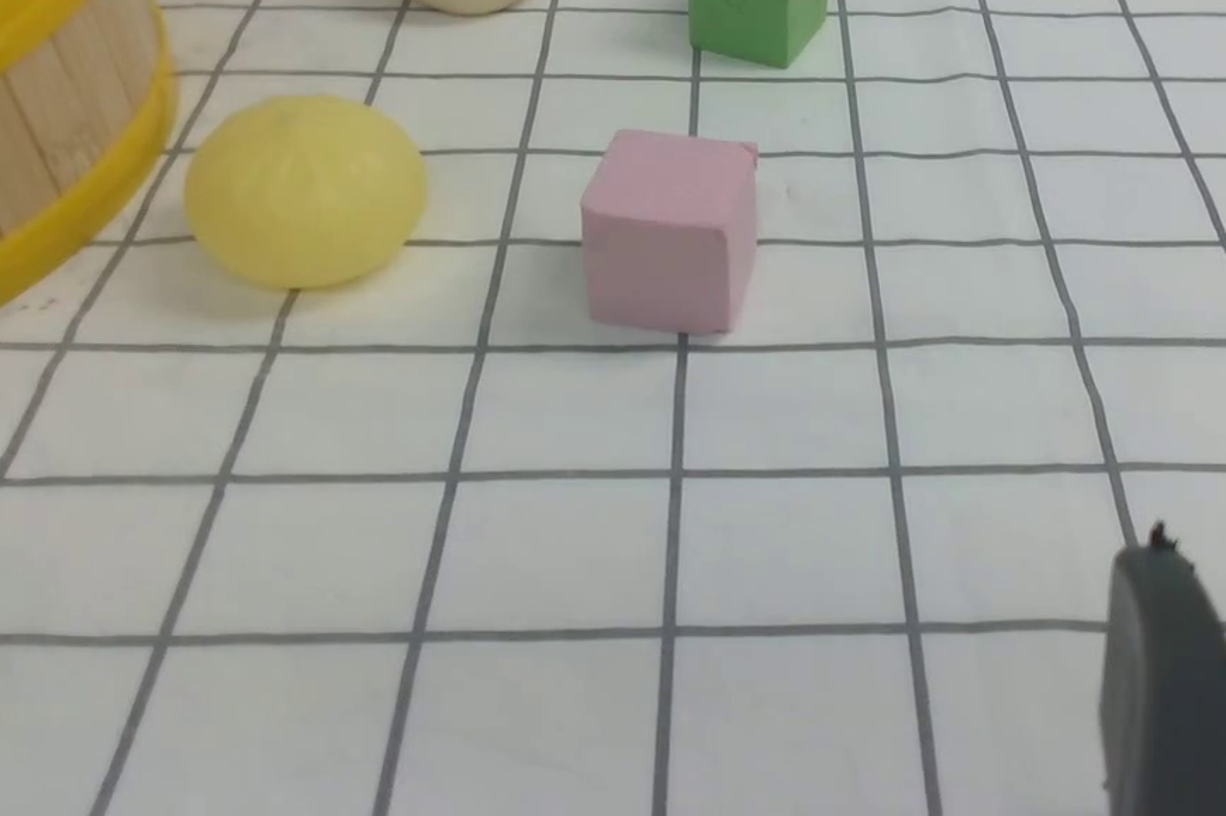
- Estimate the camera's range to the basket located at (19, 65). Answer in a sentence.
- The basket located at (19, 65) has a depth from the camera of 29.5 cm.
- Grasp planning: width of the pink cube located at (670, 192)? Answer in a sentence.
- Measured across, the pink cube located at (670, 192) comes to 4.1 cm.
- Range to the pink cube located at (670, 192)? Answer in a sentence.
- The pink cube located at (670, 192) sits 29.2 cm from the camera.
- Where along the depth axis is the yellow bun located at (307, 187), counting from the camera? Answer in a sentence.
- The distance from the camera to the yellow bun located at (307, 187) is 29.4 cm.
